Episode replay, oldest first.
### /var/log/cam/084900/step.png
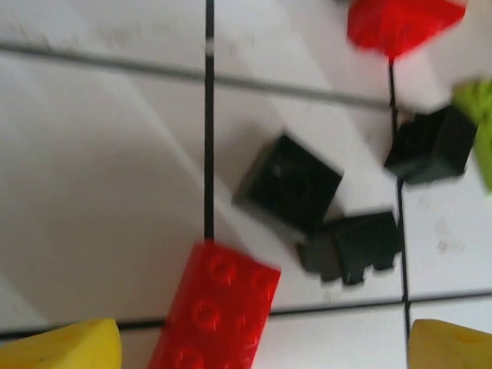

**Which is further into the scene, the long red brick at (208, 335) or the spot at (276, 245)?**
the spot at (276, 245)

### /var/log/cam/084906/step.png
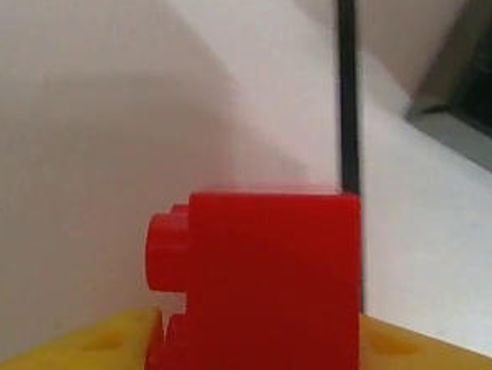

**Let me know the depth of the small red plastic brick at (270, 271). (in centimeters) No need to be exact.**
7cm

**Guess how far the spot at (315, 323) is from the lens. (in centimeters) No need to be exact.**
7cm

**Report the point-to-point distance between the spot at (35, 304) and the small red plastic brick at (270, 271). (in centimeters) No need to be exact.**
5cm

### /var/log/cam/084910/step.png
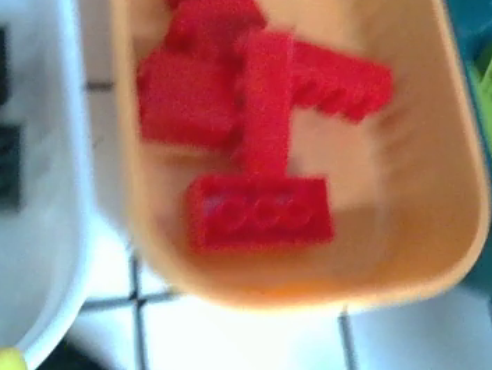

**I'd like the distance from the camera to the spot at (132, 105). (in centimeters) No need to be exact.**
20cm

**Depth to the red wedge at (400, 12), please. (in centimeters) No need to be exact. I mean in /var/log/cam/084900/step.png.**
17cm

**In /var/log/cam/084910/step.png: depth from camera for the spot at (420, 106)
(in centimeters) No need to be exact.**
28cm

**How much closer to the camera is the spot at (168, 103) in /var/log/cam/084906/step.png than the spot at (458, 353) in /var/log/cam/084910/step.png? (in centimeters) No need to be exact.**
18cm

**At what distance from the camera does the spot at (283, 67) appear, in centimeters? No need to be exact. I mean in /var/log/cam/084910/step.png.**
23cm

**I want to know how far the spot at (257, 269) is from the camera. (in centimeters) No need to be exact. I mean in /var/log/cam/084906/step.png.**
7cm

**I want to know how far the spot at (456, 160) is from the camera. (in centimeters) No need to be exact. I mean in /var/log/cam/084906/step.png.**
11cm

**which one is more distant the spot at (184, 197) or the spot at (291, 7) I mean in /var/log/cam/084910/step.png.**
the spot at (291, 7)

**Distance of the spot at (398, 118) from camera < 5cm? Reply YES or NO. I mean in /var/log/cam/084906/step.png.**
NO

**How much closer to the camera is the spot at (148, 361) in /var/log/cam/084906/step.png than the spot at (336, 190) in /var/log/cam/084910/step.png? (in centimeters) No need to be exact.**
21cm

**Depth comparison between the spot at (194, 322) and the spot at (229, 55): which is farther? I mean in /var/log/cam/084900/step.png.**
the spot at (229, 55)

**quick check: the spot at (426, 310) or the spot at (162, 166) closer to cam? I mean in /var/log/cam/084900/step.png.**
the spot at (162, 166)

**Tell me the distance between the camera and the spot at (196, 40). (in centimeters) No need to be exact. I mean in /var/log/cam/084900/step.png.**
16cm

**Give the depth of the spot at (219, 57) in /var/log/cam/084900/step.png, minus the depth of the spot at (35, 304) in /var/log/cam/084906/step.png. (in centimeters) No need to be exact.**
6cm

